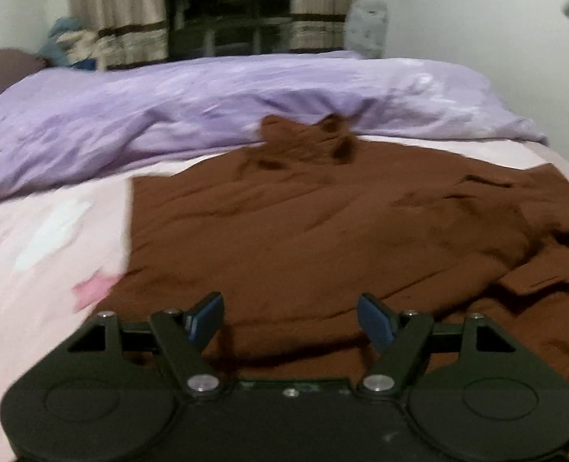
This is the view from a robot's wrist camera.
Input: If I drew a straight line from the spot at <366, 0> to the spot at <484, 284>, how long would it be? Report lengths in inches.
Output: My estimate is 102.8 in.
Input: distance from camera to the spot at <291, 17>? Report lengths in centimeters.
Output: Maybe 198.7 cm.
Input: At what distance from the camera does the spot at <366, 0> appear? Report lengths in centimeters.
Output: The spot at <366, 0> sits about 186.2 cm away.
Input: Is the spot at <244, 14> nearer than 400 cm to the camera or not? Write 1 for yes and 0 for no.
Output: 1
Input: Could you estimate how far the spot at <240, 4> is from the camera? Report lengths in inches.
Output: The spot at <240, 4> sits about 94.6 in away.
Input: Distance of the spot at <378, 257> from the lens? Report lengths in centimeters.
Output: Approximately 19.0 cm.
